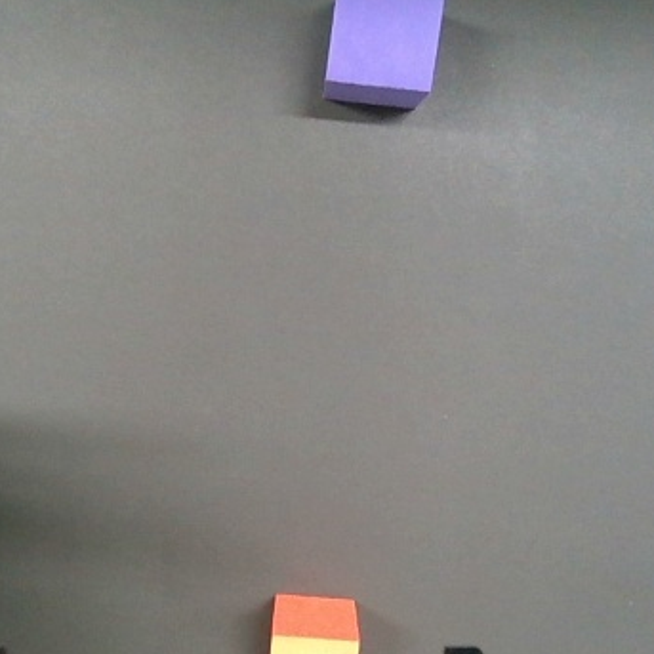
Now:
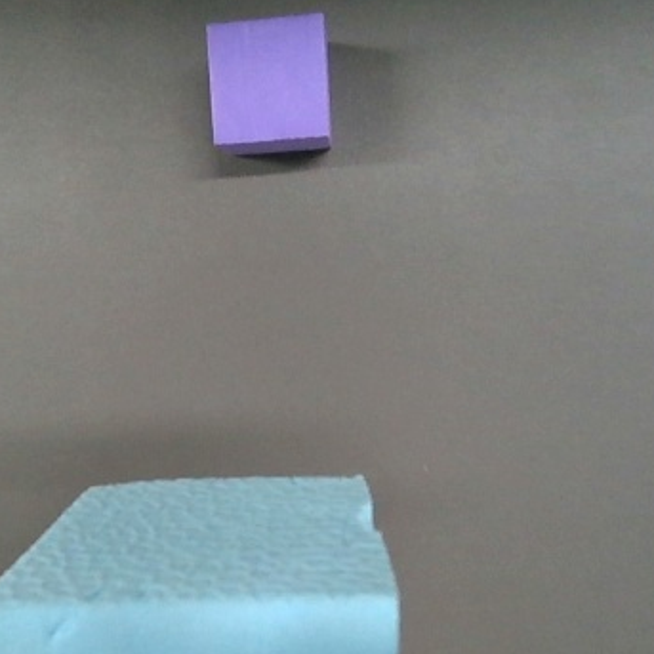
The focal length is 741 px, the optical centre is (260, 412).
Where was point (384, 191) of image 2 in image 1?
[454, 157]
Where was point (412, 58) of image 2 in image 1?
[502, 41]
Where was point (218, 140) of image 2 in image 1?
[330, 76]
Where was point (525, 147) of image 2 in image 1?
[584, 141]
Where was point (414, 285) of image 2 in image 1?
[465, 247]
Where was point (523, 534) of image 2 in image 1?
[519, 490]
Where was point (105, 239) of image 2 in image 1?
[188, 155]
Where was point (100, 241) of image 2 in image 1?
[182, 156]
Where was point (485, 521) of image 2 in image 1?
[488, 474]
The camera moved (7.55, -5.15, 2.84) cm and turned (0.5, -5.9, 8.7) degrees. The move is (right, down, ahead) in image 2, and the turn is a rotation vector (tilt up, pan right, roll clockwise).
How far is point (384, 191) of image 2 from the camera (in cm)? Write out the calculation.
Same point in image 1: (454, 157)
Lens distortion: small
With the camera's turn undone = (454, 157) rotated by (-0.5, 5.9, -8.7) degrees = (495, 124)
Parallax in x = 495 - 384 = 111 px
Pixels from centre = 495 - 260 = 235 px
Depth = (focal length · move right - pixels from centre · move ahead) / parallax = (741 · 7.55 - 235 · 2.84) / 111 = (5594.55 - 667.4) / 111 = 4927.15 / 111 = 44.4 cm
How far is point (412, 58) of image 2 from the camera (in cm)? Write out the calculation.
Same point in image 1: (502, 41)
Lens distortion: small
With the camera's turn undone = (502, 41) rotated by (-0.5, 5.9, -8.7) degrees = (527, -3)
Parallax in x = 527 - 412 = 115 px
Pixels from centre = 527 - 260 = 267 px
Depth = (focal length · move right - pixels from centre · move ahead) / parallax = (741 · 7.55 - 267 · 2.84) / 115 = (5594.55 - 758.28) / 115 = 4836.27 / 115 = 42.1 cm
